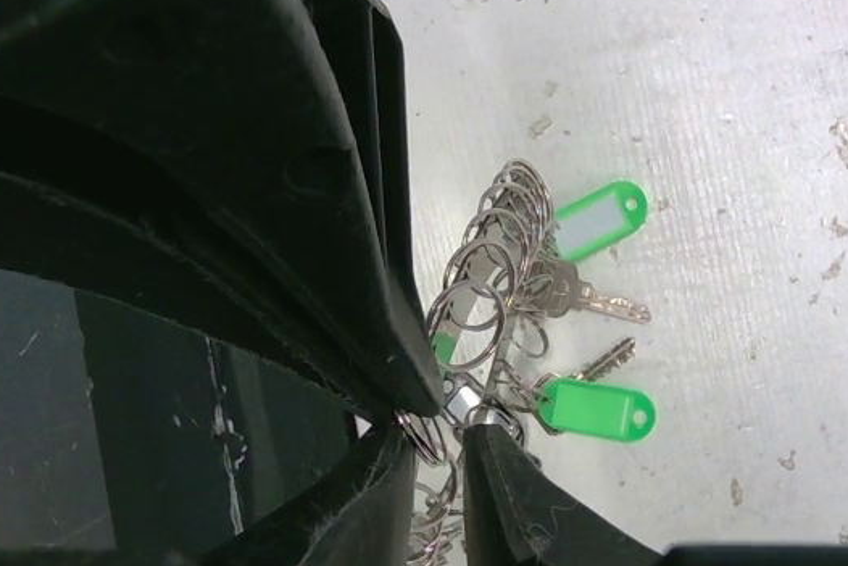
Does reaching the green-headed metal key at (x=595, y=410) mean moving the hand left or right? Right.
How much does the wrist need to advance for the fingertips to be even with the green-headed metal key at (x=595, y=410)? Approx. 0.086 m.
